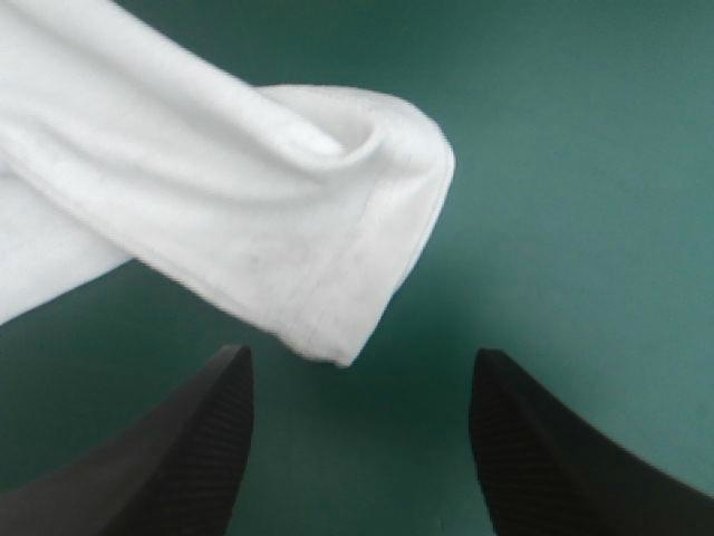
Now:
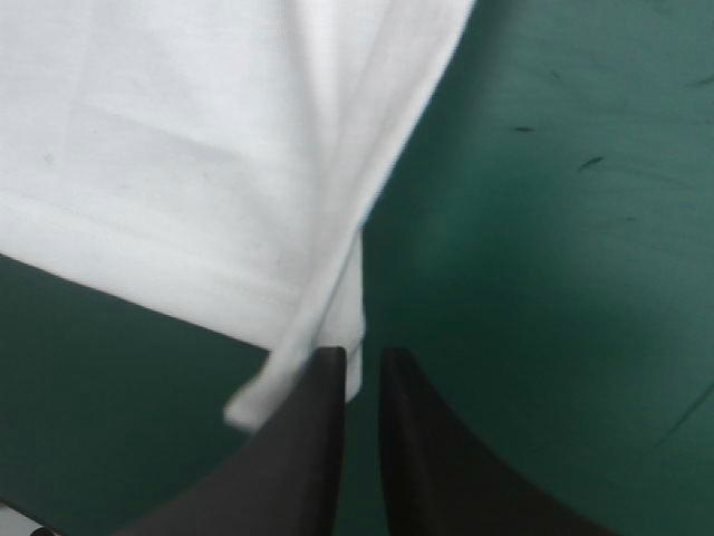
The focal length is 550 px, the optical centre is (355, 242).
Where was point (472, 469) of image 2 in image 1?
on the gripper
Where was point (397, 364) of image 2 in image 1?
on the gripper
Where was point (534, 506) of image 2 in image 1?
on the gripper
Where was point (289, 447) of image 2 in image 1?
on the gripper
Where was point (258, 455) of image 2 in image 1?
on the gripper
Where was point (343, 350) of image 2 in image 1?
on the gripper
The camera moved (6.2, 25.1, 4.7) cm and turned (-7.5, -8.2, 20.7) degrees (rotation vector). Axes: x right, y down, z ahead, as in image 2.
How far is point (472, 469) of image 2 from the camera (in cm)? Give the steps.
In image 1: it moves with the camera, so can't triangulate
Depth ≈ 7.5 cm
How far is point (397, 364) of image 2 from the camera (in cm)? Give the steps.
In image 1: it moves with the camera, so can't triangulate
Depth ≈ 10.8 cm
